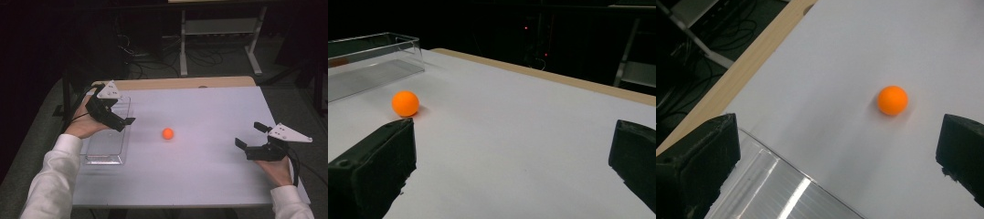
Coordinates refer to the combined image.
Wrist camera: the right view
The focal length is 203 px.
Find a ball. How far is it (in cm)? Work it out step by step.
Pixel: (893, 100)
Opposite edges: (877, 100), (908, 100)
Apparent size = 908 - 877 = 31 px
Actual size ≈ 4.0 cm
Distance from the camera = focal length * actual size / apparent size = 203 * 4.0 / 31 = 26.2 cm
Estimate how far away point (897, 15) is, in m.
0.383
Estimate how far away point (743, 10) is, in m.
1.881
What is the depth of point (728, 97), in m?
0.426
